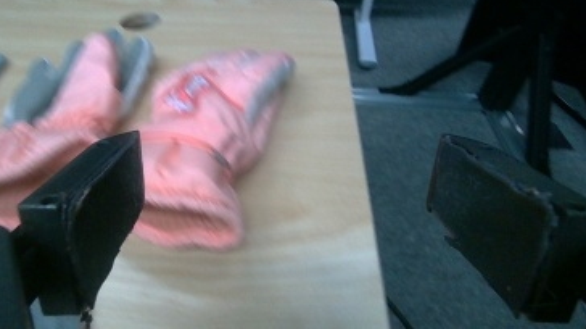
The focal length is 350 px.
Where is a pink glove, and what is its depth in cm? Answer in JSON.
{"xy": [216, 99], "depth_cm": 24.0}
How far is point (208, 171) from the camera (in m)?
0.19
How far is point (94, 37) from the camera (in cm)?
29.7
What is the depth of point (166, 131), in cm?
21.4
